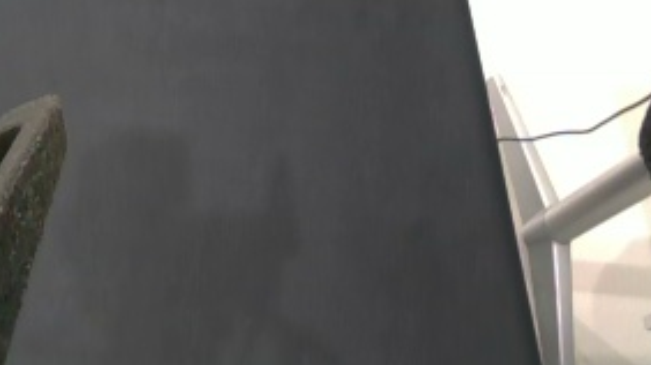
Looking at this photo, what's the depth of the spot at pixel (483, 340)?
Estimated at 45.6 centimetres.
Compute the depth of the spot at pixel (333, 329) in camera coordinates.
It's about 43.4 centimetres away.
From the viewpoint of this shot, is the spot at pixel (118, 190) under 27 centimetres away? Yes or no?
no
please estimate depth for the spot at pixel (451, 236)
About 47.6 centimetres.
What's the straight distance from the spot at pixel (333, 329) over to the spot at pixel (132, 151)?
I get 15.7 centimetres.
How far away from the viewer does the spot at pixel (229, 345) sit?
I'd estimate 41.5 centimetres.
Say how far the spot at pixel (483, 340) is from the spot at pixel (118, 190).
23.3 centimetres
